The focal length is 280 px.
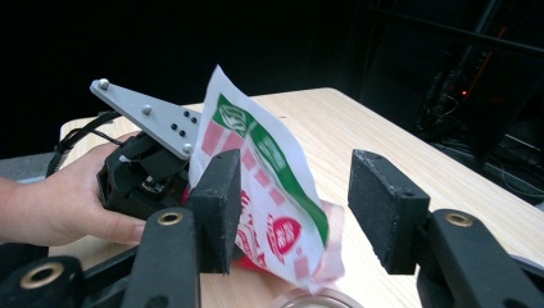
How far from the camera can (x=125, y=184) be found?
20.1 cm

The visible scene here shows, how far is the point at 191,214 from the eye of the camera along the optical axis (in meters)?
0.069

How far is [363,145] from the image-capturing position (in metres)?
0.510

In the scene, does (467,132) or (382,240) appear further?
(467,132)

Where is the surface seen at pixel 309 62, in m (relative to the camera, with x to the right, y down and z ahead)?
(0.208, -0.499, 1.517)

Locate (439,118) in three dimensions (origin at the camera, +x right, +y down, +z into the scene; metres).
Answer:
(1.092, -0.228, 1.805)

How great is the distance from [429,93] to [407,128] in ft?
0.721

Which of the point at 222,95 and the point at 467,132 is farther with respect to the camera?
the point at 467,132

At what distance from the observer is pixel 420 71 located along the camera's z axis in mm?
1413

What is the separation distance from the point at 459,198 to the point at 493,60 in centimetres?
166.5

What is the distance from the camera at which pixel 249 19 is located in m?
1.199

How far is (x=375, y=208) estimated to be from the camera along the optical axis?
8.3 cm

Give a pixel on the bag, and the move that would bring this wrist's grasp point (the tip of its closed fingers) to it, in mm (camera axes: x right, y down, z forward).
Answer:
(257, 167), offset (-16, 1, 37)

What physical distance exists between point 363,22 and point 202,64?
83.1cm

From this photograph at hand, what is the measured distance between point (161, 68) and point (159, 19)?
183 mm

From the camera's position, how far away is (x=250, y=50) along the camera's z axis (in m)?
1.286

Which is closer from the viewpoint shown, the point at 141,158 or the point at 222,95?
the point at 222,95

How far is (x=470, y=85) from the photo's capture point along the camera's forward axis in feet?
5.691
